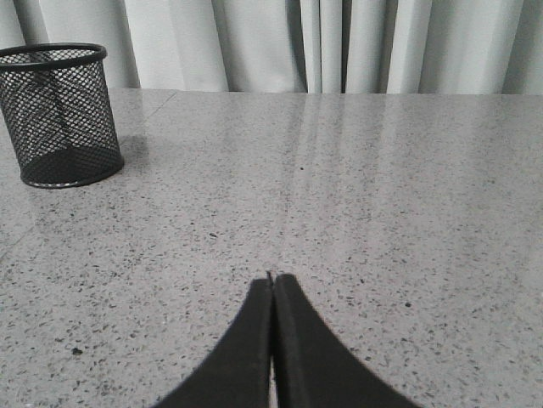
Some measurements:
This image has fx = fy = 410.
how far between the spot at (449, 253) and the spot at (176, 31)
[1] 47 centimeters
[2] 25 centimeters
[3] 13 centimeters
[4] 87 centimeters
1
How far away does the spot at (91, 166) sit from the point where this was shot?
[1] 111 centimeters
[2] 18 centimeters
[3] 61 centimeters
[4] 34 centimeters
4
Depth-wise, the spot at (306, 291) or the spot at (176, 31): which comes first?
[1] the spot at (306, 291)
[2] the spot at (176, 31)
1
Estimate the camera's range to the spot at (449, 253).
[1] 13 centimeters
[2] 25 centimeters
2
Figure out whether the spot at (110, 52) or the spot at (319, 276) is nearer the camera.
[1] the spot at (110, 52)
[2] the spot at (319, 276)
2
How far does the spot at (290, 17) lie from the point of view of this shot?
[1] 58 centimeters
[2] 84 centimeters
1
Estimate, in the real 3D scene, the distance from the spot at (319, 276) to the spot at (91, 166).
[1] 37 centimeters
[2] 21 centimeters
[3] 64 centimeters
2
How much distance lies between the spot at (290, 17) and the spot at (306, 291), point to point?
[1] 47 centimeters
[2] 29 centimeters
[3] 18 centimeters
1
